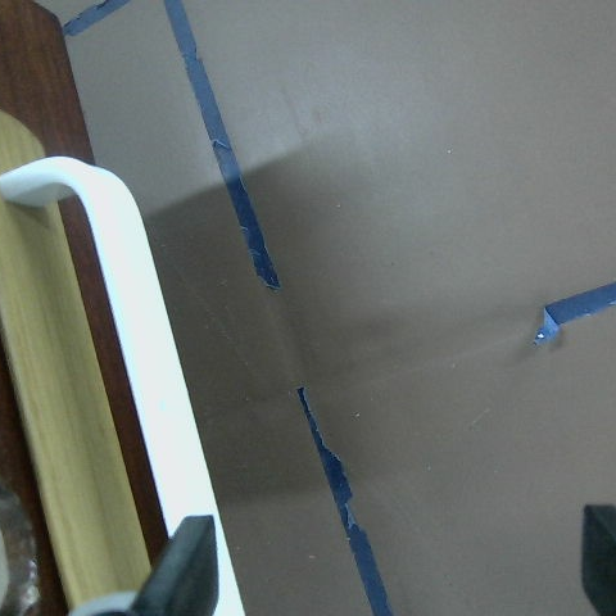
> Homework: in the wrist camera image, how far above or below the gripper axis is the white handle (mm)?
It's 92 mm up.
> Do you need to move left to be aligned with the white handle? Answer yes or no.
yes
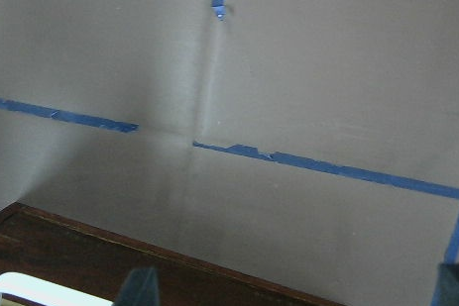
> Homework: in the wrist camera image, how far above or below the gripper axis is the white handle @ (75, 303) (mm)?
It's 71 mm down.
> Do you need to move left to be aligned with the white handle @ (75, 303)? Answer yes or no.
yes
